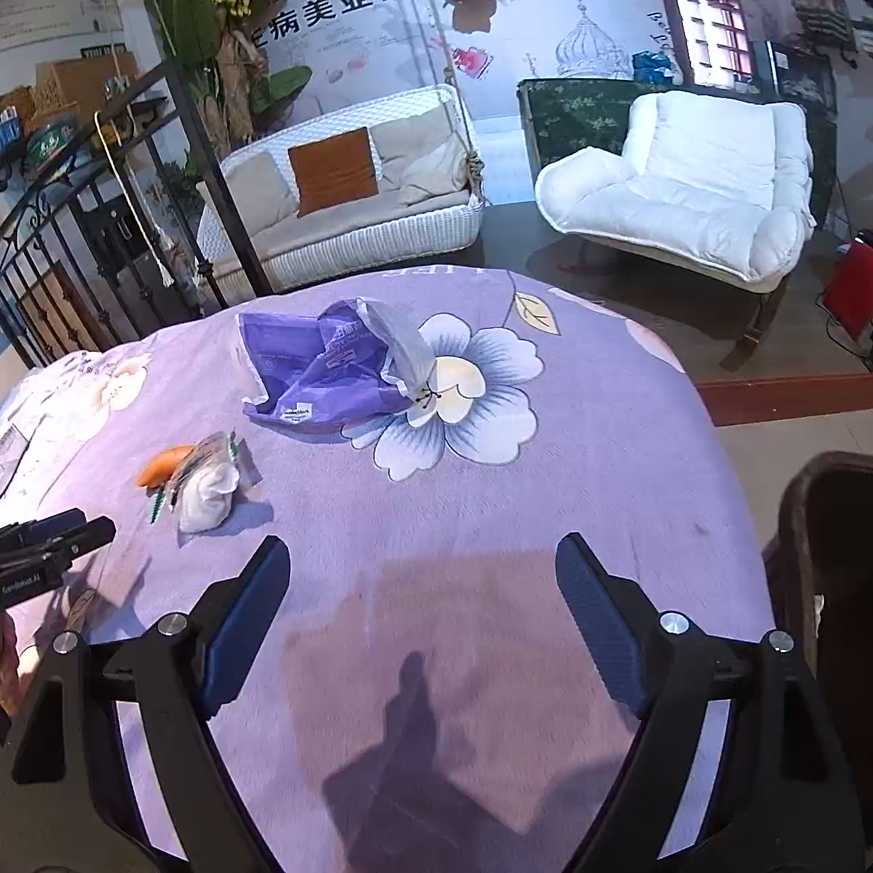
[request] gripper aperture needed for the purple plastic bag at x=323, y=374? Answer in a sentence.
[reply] It measures about 7.6 cm.
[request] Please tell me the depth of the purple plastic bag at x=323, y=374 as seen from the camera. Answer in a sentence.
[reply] It's 27.0 cm away.
